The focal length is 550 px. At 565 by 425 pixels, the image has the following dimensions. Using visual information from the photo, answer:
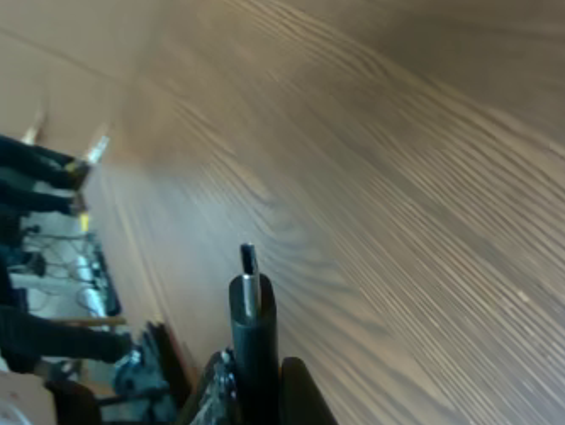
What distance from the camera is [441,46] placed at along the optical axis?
0.402 meters

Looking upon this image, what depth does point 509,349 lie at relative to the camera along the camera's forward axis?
0.318 metres

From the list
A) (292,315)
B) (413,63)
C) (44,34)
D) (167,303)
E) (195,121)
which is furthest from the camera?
(44,34)

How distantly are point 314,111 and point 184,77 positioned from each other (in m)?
0.275

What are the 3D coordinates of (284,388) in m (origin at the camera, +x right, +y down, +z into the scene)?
(0.000, 0.025, 0.079)

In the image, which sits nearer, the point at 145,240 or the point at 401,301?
the point at 401,301

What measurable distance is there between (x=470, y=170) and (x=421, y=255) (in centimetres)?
6.5

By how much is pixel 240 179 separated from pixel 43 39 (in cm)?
45.1

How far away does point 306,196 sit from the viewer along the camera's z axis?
0.476 metres

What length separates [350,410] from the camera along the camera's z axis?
0.391 meters

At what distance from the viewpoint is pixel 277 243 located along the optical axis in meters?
0.491

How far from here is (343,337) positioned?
1.345 ft

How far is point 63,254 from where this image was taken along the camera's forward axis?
3.093m

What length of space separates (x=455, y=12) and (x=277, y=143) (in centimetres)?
19.9

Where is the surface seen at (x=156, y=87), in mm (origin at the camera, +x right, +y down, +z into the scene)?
(-176, -175, 761)

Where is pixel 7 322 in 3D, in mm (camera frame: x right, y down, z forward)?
(-852, 339, 1706)

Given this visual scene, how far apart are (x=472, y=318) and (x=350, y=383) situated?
0.343 ft

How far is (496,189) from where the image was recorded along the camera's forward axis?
1.131ft

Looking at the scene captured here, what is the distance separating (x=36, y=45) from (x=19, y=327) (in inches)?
47.30

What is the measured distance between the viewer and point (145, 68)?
808mm

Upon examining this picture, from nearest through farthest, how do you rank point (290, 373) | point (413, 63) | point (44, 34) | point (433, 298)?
point (290, 373) < point (433, 298) < point (413, 63) < point (44, 34)

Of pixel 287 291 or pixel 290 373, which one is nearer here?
pixel 290 373

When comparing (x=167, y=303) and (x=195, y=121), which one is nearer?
(x=167, y=303)
